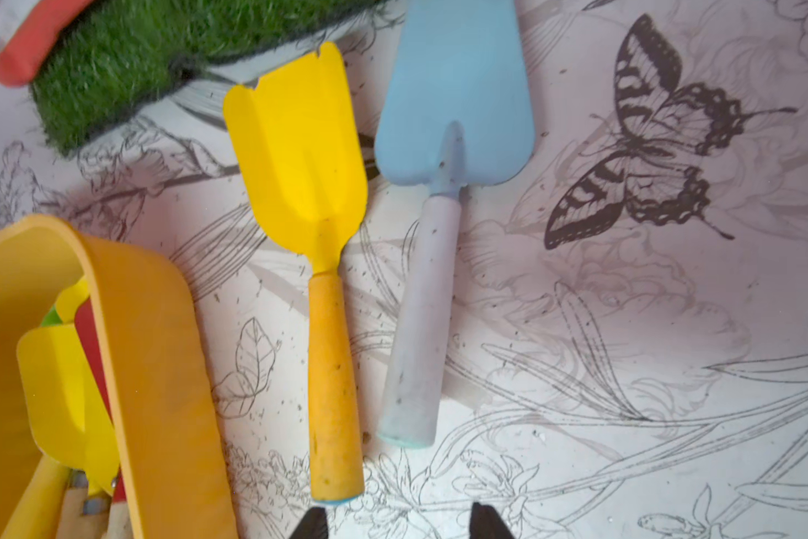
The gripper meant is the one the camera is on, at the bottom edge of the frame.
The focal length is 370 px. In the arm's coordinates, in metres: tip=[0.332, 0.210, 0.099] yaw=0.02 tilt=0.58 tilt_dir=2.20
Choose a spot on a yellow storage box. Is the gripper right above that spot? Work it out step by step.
Yellow storage box: at (154, 347)
Going straight down, the gripper lands at: (467, 431)
Offset right in the image ≈ -0.156 m
Offset up in the image ≈ 0.035 m
Image right, in the arm's axes = (cos(yaw), sin(yaw)) = (cos(0.02), sin(0.02)) = (1.000, 0.020)
Image up, in the arm's axes = (-sin(yaw), cos(yaw)) = (-0.020, 1.000)
Move = offset right × image right + offset up × image up = -0.156 × (1.000, 0.020) + 0.035 × (-0.020, 1.000) = (-0.157, 0.032) m
Goal = tip + move = (0.332, 0.210) + (-0.157, 0.032) = (0.175, 0.242) m
Length of the move = √((-0.157)² + 0.032²) = 0.160 m
Lined up (within 0.02 m)? 0.160 ≥ 0.02, so no
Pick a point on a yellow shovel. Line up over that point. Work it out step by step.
Yellow shovel: at (303, 158)
Going straight down, the gripper lands at: (467, 431)
Offset right in the image ≈ -0.084 m
Offset up in the image ≈ 0.129 m
Image right, in the arm's axes = (cos(yaw), sin(yaw)) = (cos(0.02), sin(0.02)) = (1.000, 0.020)
Image up, in the arm's axes = (-sin(yaw), cos(yaw)) = (-0.020, 1.000)
Move = offset right × image right + offset up × image up = -0.084 × (1.000, 0.020) + 0.129 × (-0.020, 1.000) = (-0.087, 0.127) m
Goal = tip + move = (0.332, 0.210) + (-0.087, 0.127) = (0.245, 0.337) m
Length of the move = √((-0.087)² + 0.127²) = 0.154 m
Lined up to begin with (within 0.02 m)? 0.154 ≥ 0.02, so no
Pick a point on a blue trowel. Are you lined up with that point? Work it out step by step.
Blue trowel: at (454, 107)
Going straight down, the gripper lands at: (467, 431)
Offset right in the image ≈ -0.004 m
Offset up in the image ≈ 0.139 m
Image right, in the arm's axes = (cos(yaw), sin(yaw)) = (cos(0.02), sin(0.02)) = (1.000, 0.020)
Image up, in the arm's axes = (-sin(yaw), cos(yaw)) = (-0.020, 1.000)
Move = offset right × image right + offset up × image up = -0.004 × (1.000, 0.020) + 0.139 × (-0.020, 1.000) = (-0.007, 0.139) m
Goal = tip + move = (0.332, 0.210) + (-0.007, 0.139) = (0.325, 0.349) m
Length of the move = √((-0.007)² + 0.139²) = 0.139 m
Lined up (within 0.02 m)? 0.139 ≥ 0.02, so no
